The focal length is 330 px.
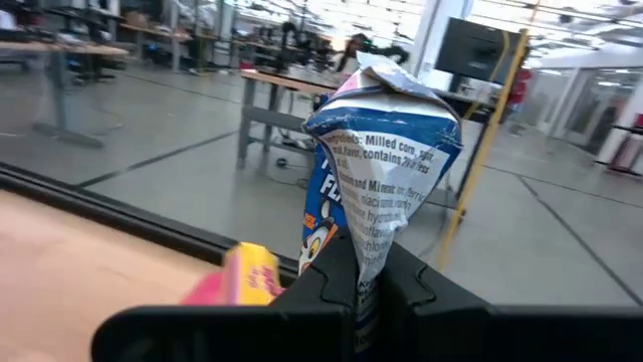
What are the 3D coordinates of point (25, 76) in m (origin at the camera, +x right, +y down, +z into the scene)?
(-3.836, -1.366, 4.150)

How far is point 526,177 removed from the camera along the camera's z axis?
14.331 feet

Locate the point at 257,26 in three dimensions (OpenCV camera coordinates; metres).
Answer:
(-0.945, -2.254, 4.667)

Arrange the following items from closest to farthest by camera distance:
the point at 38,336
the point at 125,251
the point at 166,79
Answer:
the point at 38,336, the point at 125,251, the point at 166,79

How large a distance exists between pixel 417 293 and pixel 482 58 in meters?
2.776

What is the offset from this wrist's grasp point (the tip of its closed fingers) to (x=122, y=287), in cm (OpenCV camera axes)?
(-21.5, 8.7, 21.9)

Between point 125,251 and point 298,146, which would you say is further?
point 298,146

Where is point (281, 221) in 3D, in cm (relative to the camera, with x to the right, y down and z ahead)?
(-27.5, 25.7, 216.5)

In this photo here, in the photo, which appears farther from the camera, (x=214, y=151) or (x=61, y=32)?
(x=214, y=151)

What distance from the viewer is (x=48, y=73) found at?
8.142ft

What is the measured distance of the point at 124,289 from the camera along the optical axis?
32.6cm

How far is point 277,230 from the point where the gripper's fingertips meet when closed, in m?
1.983

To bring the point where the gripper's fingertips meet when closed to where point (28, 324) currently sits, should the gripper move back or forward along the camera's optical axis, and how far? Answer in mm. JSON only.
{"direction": "forward", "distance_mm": 163}

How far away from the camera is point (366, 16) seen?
13.604ft

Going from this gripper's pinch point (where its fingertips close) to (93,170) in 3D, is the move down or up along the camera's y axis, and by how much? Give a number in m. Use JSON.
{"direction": "up", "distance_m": 0.108}

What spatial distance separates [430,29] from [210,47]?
312.5 cm

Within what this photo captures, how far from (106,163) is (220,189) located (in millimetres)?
905

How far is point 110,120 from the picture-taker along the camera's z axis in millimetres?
3321

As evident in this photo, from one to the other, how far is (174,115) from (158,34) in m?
1.756

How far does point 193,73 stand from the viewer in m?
5.078

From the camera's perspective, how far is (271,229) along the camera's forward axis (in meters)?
2.049

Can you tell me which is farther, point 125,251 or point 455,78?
point 455,78

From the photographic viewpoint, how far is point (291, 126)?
2622 millimetres

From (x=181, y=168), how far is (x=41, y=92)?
253.3cm

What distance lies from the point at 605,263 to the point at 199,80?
17.625 ft

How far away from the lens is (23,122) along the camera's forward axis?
2.857m

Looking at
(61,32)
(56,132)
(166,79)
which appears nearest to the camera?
(61,32)
